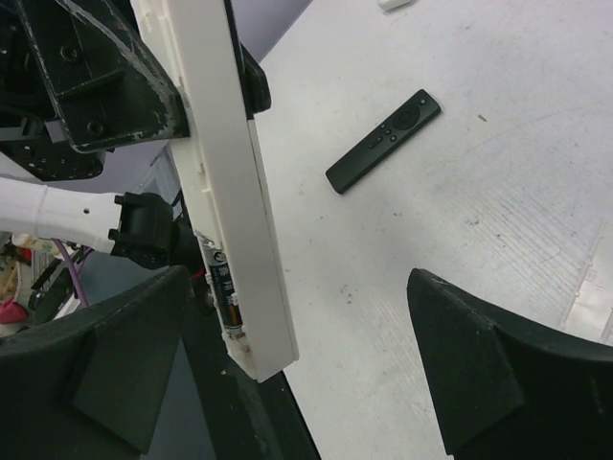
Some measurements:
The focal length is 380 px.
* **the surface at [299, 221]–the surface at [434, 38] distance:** 0.277 m.
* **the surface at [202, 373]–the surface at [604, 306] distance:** 0.452 m.
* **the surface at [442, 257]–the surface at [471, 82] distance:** 0.195 m.
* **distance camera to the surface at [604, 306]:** 0.283 m.
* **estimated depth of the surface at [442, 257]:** 0.368 m.
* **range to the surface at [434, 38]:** 0.451 m.
